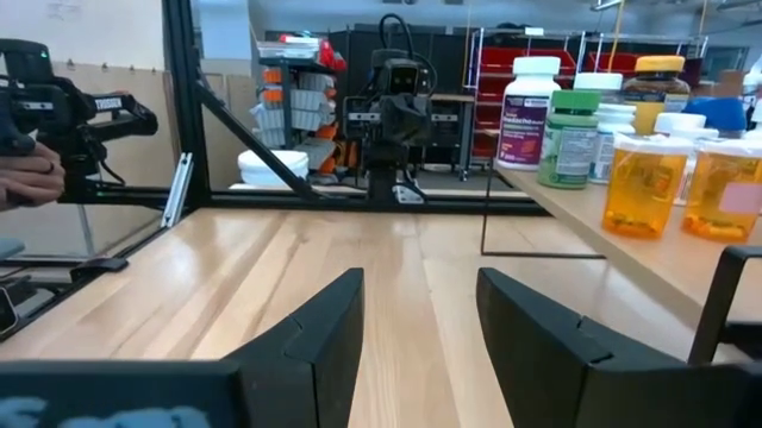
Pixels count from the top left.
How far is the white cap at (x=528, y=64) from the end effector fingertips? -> around 41 centimetres
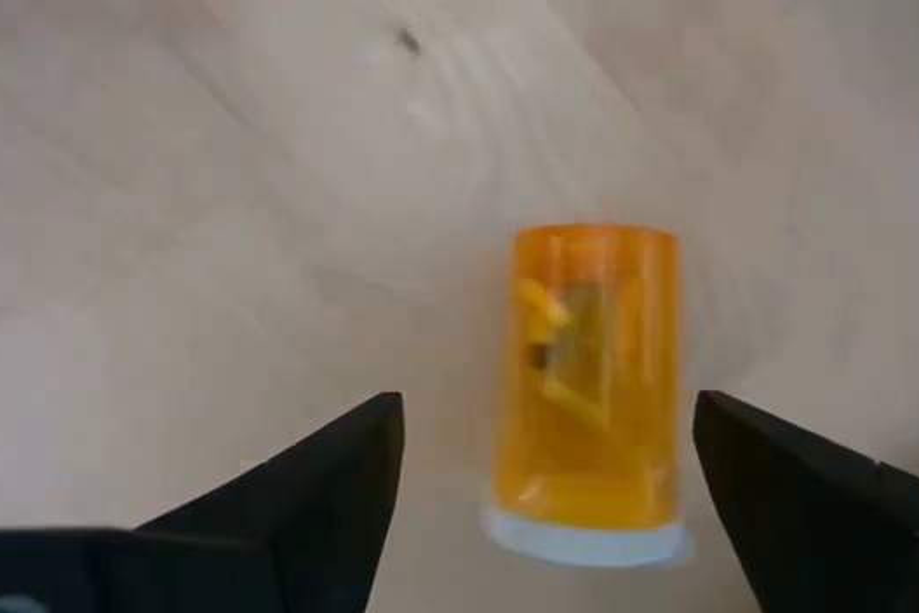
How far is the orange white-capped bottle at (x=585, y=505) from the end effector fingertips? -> around 3 centimetres
